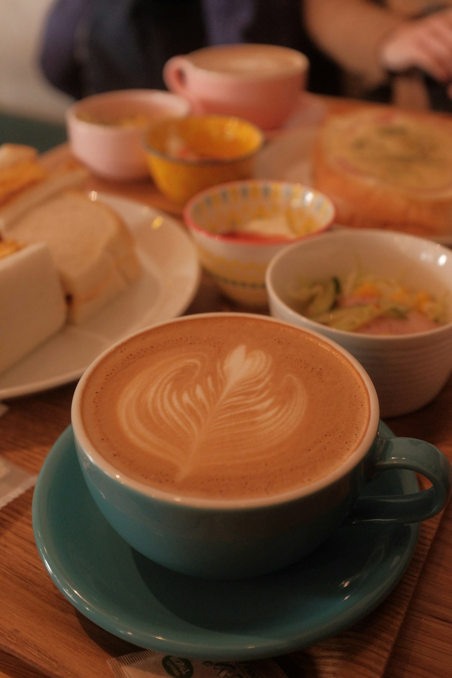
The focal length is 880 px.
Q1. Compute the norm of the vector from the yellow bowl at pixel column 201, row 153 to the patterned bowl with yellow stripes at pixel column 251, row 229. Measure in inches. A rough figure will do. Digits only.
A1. 6

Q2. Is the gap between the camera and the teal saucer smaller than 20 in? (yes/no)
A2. yes

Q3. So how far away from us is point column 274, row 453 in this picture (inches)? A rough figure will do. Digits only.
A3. 14

